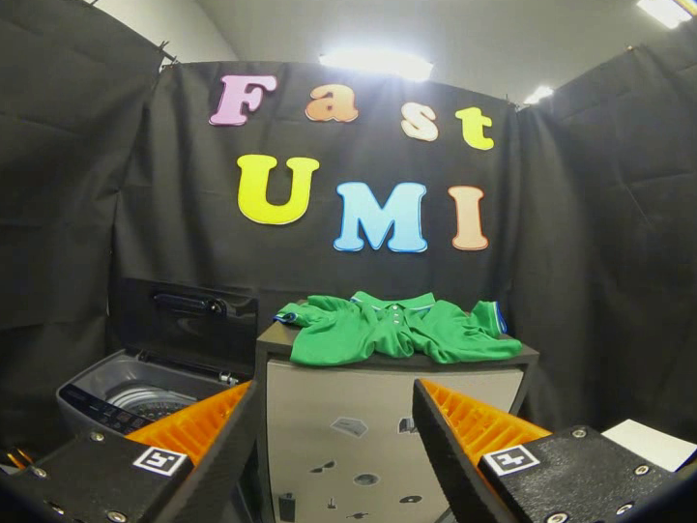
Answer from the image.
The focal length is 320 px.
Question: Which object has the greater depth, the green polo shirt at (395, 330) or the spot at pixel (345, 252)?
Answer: The spot at pixel (345, 252), by depth.

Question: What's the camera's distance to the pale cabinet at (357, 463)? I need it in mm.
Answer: About 361 millimetres.

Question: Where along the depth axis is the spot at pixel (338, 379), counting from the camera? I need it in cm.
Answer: About 35.3 centimetres from the camera.

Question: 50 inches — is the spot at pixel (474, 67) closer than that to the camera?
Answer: No.

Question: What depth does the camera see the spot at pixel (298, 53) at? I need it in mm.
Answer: Somewhere near 2262 millimetres.

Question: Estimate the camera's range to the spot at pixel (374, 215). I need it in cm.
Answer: 119.5 centimetres.

